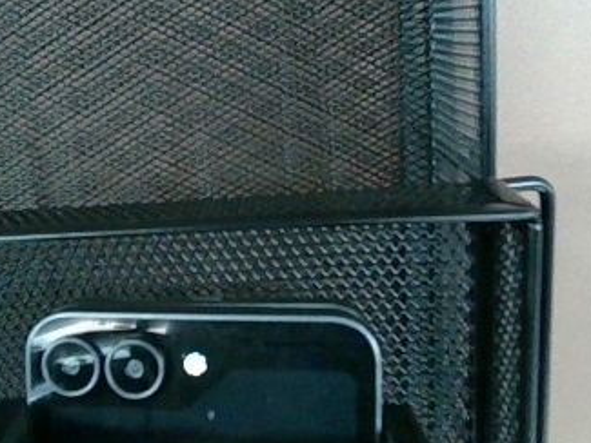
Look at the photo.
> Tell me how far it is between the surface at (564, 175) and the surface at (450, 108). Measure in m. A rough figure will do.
0.13
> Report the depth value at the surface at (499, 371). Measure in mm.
174
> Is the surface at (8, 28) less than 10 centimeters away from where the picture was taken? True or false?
false
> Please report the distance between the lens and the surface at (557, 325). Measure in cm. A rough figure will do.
32
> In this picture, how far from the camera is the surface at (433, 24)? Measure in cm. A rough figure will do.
21
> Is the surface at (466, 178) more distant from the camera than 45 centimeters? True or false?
false
